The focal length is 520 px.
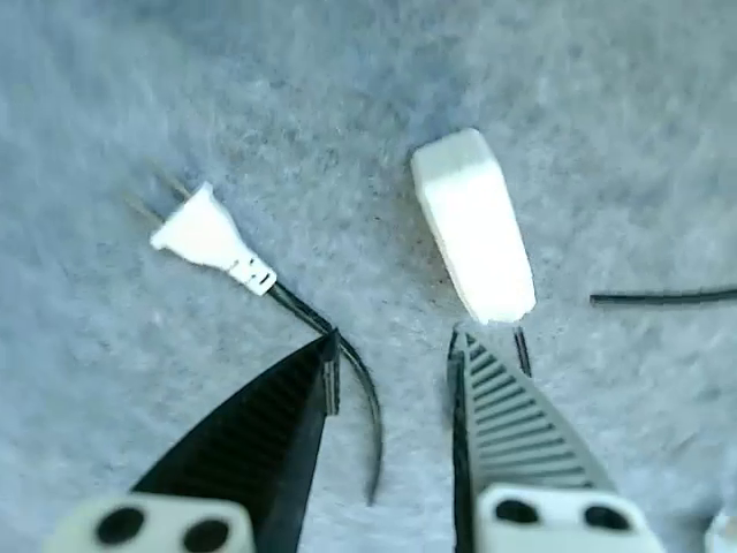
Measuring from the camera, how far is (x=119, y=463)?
233mm

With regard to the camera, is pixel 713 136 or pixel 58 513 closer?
pixel 713 136

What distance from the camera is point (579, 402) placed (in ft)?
0.66

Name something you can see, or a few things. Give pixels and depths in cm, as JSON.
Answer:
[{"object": "loose two-prong plug", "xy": [202, 232], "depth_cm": 16.1}, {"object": "grey table felt", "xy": [344, 81], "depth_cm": 14.4}]

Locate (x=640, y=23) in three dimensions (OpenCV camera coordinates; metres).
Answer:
(0.070, -0.065, 0.134)

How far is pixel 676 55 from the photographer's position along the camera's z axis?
0.14 m

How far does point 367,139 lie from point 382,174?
0.45 inches

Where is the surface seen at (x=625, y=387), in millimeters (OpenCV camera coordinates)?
(97, 41, 197)

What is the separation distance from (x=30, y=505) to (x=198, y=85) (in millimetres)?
228

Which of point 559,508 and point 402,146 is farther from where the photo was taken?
point 402,146

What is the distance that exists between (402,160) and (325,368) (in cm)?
6.9

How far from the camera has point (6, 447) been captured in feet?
0.76

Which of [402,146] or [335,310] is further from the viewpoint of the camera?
[335,310]

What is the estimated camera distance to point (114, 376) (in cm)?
20.6

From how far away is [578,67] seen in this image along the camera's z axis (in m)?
0.14

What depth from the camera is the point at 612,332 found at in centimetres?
18.4

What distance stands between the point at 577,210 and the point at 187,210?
118 mm

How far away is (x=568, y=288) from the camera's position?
175 mm
